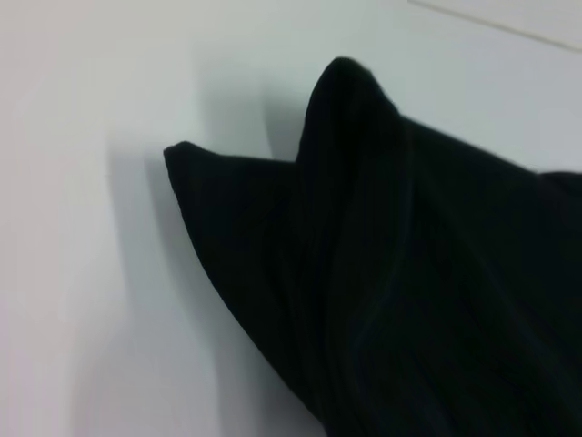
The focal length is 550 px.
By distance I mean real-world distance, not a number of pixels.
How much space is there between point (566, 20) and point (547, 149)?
17.7 cm

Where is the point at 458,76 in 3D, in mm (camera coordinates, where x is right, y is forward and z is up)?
(118, 379, 100)

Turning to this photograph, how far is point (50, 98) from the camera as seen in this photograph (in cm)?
23.5

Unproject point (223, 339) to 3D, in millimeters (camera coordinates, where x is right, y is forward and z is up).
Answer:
(-25, 225, -47)

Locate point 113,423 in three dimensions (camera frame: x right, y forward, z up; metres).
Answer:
(-0.060, 0.194, -0.070)

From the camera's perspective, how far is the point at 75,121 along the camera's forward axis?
0.236 m

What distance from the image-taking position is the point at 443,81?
36.9 centimetres

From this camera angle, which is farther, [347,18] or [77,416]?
[347,18]

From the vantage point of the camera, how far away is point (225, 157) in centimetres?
26.2

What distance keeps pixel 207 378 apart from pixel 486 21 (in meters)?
0.352

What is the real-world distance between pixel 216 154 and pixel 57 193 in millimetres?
74

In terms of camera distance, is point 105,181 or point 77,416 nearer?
point 77,416

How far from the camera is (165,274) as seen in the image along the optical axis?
22.5 centimetres

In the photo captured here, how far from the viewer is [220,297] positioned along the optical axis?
0.233 meters

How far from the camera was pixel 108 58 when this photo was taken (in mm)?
257

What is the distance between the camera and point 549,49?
1.498 ft

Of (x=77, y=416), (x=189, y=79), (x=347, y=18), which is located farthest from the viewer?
(x=347, y=18)

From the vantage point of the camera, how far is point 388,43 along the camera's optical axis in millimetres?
360

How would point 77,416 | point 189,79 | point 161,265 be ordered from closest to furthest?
point 77,416 → point 161,265 → point 189,79

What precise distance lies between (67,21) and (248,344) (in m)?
0.166

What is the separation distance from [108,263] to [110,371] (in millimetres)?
41

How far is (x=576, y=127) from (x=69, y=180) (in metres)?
0.368

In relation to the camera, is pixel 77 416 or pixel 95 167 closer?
pixel 77 416
